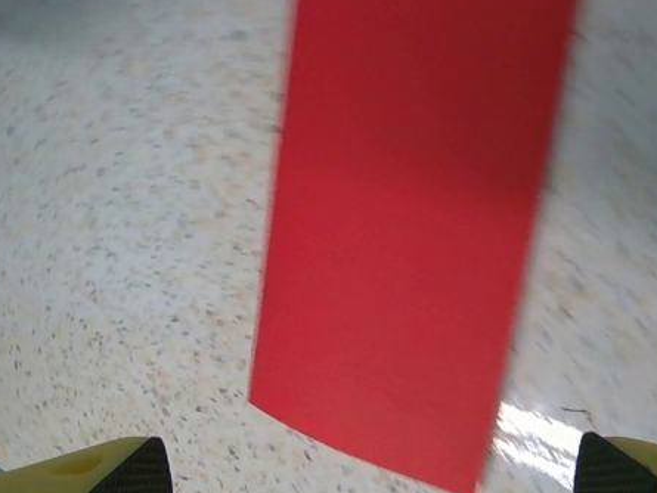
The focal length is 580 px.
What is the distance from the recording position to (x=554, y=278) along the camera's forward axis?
0.166 meters

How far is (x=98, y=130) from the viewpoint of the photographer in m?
0.268

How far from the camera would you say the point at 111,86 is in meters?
0.261

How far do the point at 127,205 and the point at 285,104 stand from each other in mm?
96

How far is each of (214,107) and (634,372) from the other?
0.174m

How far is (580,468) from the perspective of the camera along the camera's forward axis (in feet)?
0.294

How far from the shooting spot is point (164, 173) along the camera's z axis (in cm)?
24.8

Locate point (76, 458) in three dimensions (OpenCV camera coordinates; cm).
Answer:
(-3.6, 3.0, 8.4)

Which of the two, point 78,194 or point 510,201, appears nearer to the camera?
point 510,201

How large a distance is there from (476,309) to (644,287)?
49 millimetres

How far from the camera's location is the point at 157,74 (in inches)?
9.64

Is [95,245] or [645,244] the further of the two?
[95,245]

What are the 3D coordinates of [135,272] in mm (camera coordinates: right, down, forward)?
(-86, 12, 264)

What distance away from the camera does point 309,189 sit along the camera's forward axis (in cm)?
20.9

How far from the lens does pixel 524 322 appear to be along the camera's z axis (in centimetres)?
17.2

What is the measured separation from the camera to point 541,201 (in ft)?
0.544

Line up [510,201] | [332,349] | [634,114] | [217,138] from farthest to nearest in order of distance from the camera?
[217,138] → [332,349] → [510,201] → [634,114]

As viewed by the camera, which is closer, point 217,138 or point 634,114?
point 634,114

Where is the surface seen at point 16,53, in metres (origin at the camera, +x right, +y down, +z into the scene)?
(-0.154, -0.096, 0.296)

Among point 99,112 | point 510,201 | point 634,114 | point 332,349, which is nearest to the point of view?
point 634,114

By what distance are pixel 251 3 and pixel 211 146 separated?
0.183 ft

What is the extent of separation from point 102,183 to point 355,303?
0.139m
